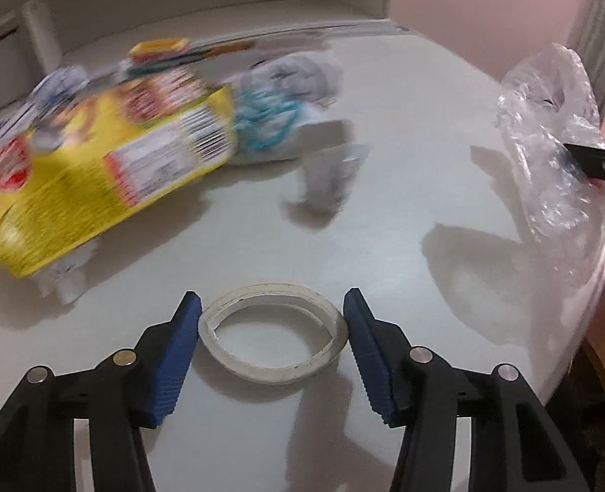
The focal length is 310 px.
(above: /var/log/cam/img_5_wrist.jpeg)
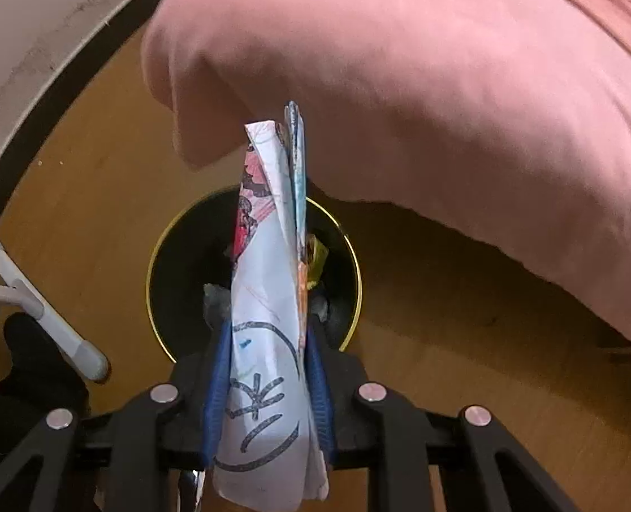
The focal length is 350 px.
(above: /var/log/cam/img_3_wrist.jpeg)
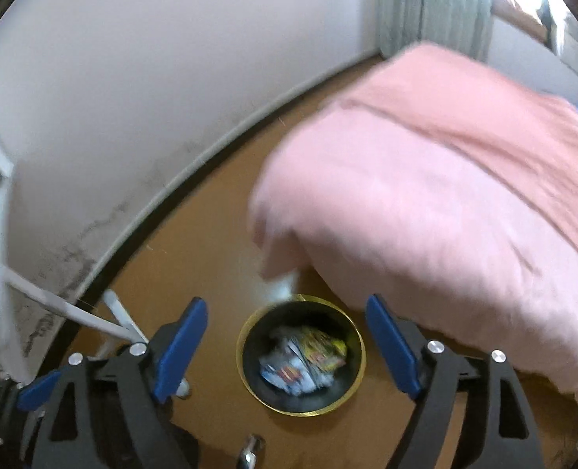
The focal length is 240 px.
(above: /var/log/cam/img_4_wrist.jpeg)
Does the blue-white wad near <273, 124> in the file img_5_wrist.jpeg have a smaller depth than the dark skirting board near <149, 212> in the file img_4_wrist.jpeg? yes
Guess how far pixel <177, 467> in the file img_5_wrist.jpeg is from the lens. 9.4cm
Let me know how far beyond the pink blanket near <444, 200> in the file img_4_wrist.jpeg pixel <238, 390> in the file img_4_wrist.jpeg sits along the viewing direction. 20.8cm
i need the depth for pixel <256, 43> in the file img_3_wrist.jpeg 23.9cm
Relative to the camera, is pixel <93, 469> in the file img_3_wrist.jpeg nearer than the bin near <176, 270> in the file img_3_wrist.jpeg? yes
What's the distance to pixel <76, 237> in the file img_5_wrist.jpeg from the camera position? 10.7cm
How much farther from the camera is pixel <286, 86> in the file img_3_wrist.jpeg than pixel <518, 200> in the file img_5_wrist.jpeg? 6.7cm
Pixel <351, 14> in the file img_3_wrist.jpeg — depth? 22.1cm
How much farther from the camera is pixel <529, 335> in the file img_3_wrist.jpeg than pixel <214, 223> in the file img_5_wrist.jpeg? 43.6cm
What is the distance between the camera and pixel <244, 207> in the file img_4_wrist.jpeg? 95.1cm
